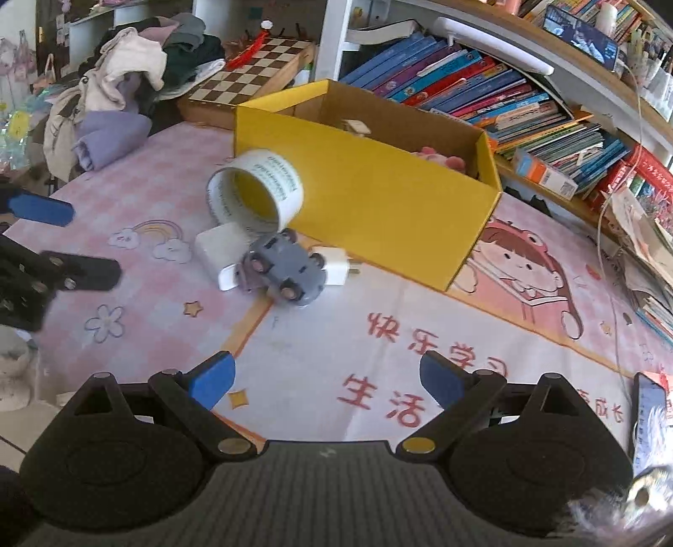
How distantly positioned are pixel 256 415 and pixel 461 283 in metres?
0.236

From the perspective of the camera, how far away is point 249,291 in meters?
0.252

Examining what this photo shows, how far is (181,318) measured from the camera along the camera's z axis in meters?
0.226

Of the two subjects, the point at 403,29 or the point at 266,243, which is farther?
the point at 403,29

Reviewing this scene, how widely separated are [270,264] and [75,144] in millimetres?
430

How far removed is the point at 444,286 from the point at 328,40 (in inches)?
19.31

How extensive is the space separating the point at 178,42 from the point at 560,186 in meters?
0.818

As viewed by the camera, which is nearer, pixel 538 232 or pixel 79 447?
pixel 79 447

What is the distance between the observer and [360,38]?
0.466 meters

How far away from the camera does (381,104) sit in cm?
38.2

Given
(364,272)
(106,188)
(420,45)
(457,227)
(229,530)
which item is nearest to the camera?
(229,530)

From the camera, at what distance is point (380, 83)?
555mm

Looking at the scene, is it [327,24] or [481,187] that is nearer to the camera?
[481,187]

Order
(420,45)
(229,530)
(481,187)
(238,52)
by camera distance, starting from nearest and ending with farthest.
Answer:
(229,530), (481,187), (420,45), (238,52)

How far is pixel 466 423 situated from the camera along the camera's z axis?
0.063m

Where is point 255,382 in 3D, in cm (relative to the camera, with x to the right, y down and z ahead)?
(-4.7, 7.0, 20.3)

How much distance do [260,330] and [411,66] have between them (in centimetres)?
58.5

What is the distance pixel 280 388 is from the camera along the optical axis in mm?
203

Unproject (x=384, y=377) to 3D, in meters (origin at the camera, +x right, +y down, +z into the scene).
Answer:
(0.044, 0.072, 0.221)

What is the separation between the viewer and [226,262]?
0.237 m

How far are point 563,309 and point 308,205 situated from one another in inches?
13.14

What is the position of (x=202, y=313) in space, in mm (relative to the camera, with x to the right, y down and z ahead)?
(-96, 27, 233)

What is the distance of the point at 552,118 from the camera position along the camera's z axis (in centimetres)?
44.6
